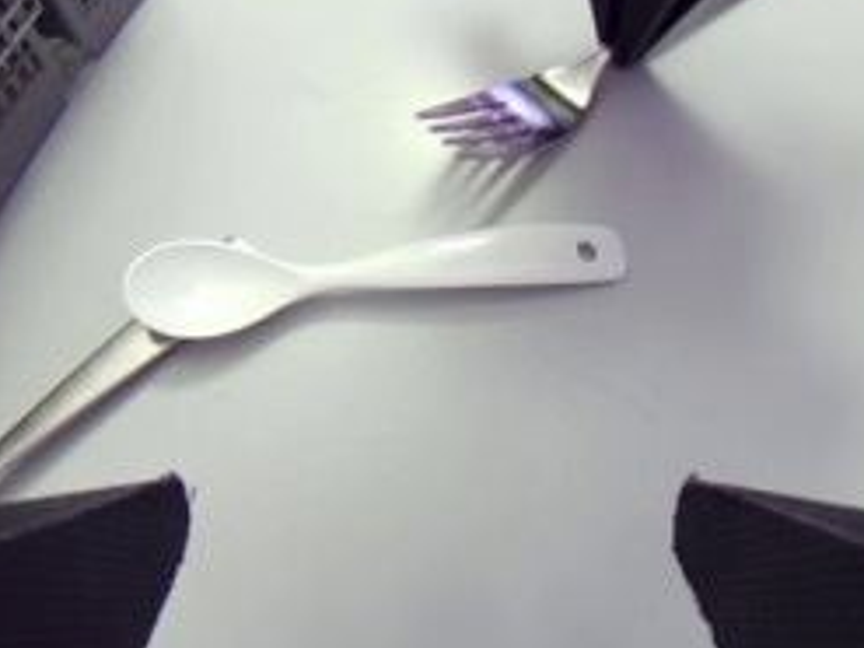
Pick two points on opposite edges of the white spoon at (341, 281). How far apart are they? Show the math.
Real span ~ 13.0 cm
Edge pixels: (127, 294), (623, 266)
Apparent span = sqrt((623 - 127)**2 + (294 - 266)**2) = 497 px
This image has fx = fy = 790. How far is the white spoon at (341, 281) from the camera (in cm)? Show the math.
Distance from the camera = focal length * real span / apparent span = 790 * 13.0 / 497 = 20.7 cm
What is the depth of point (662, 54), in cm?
24.0
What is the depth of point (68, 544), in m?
0.075
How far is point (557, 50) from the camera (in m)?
0.241
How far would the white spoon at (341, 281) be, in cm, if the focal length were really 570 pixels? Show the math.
Distance from the camera = focal length * real span / apparent span = 570 * 13.0 / 497 = 14.9 cm
